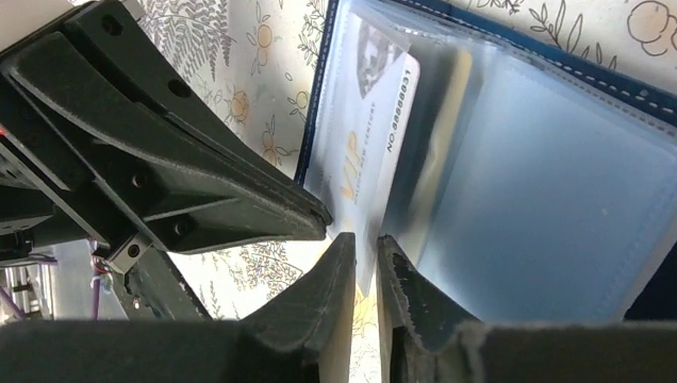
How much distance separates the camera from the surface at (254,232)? 19.8 cm
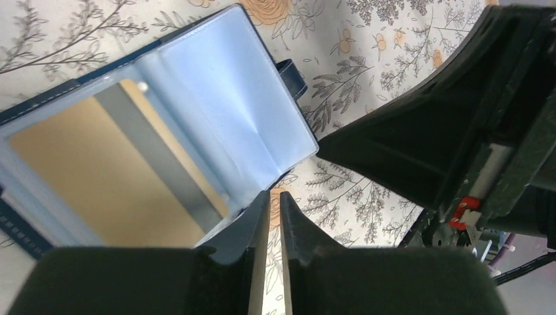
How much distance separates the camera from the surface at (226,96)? 15.4 cm
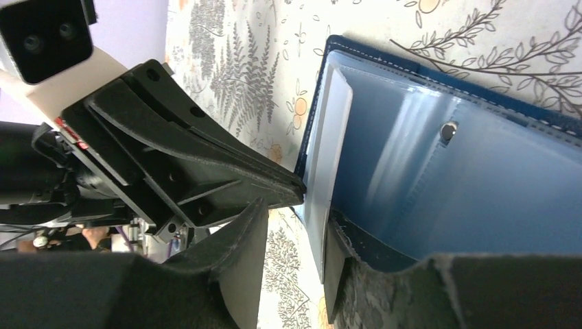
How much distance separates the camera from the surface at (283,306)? 20.6 cm
